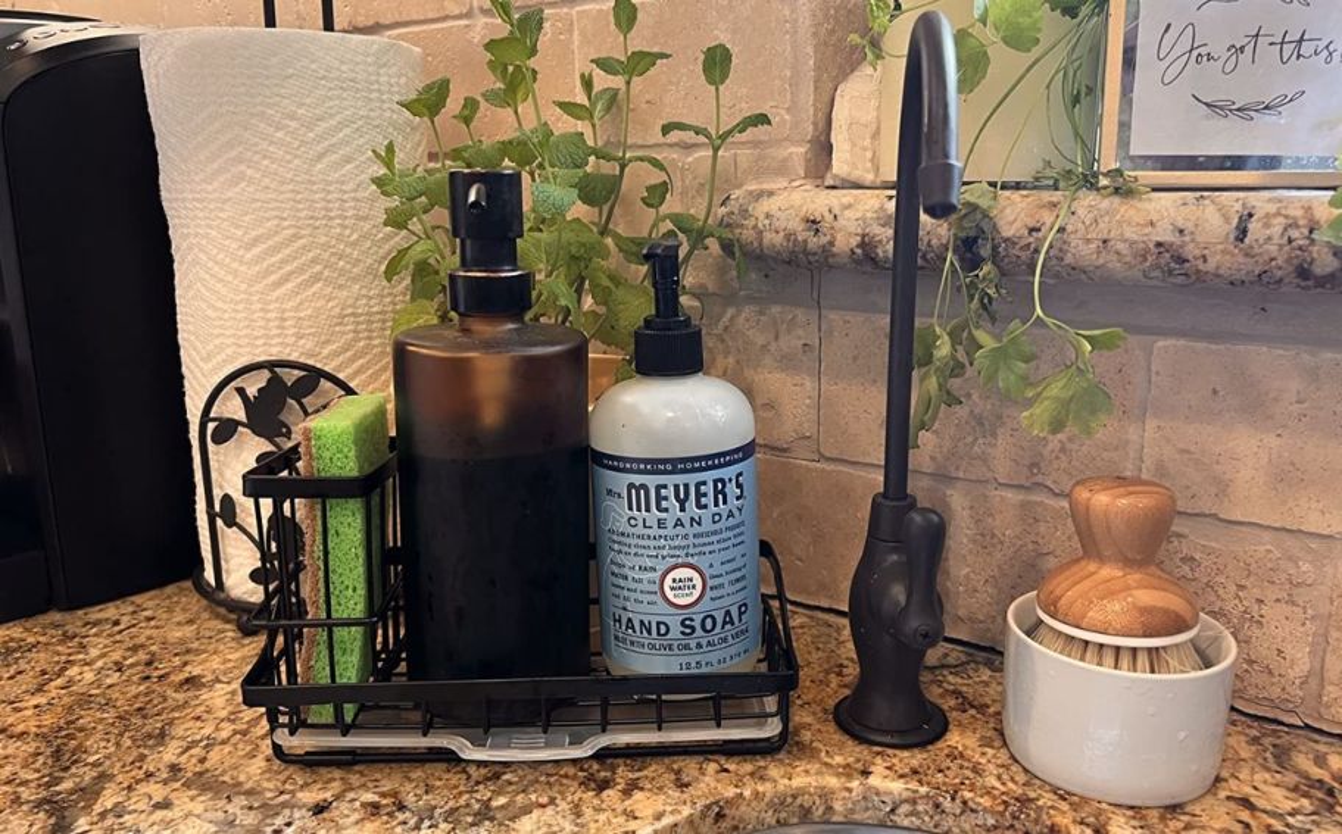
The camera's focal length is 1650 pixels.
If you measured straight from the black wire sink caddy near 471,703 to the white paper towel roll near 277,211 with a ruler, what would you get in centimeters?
25.5 centimetres
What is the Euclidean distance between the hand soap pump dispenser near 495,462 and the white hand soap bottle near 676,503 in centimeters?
7.4 centimetres
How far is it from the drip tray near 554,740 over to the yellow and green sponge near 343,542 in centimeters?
11.8 centimetres
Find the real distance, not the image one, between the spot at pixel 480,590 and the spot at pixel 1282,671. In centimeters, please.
33.2 centimetres
